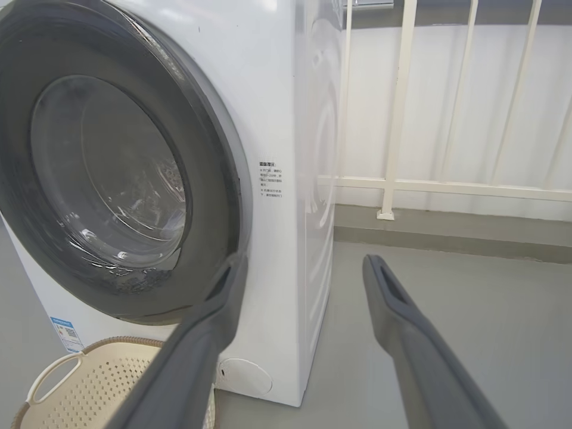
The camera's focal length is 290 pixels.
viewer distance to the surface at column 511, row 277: 0.960 meters.
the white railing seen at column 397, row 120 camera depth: 1.047 meters.
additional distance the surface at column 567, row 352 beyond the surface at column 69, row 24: 0.324 meters.
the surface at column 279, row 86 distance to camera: 0.337 meters.
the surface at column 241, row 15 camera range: 0.321 meters.
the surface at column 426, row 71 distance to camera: 1.040 meters.
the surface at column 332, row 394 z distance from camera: 0.600 meters.
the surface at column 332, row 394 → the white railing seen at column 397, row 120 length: 0.908 meters.
